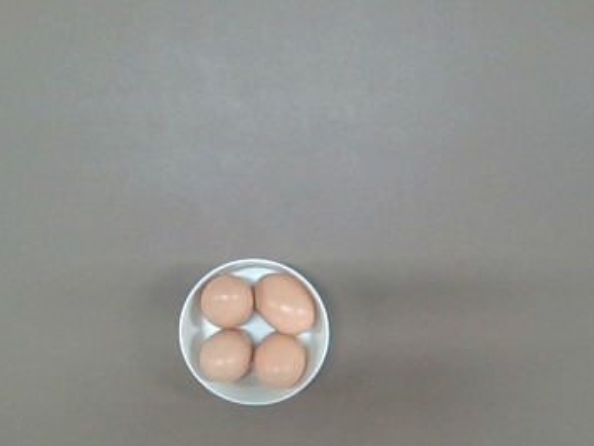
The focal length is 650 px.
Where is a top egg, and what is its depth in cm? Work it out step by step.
Position in the image: (229, 294)
Edge pixels: (227, 275), (227, 327)
Apparent size = 327 - 275 = 52 px
True size ≈ 4.1 cm
Depth = focal length * true size / apparent size = 650 * 4.1 / 52 = 51.2 cm
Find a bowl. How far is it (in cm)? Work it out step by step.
Position in the image: (195, 327)
Edge pixels: (180, 331), (328, 331)
Apparent size = 328 - 180 = 148 px
True size ≈ 12.0 cm
Depth = focal length * true size / apparent size = 650 * 12.0 / 148 = 52.7 cm
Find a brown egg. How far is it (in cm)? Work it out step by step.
Position in the image: (284, 302)
Edge pixels: (260, 279), (309, 328)
Apparent size = sqrt((309 - 260)^2 + (328 - 279)^2) = 69 px
True size ≈ 5.6 cm
Depth = focal length * true size / apparent size = 650 * 5.6 / 69 = 52.8 cm
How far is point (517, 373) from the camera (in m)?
0.570
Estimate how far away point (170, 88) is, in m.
0.535
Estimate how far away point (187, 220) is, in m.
0.551
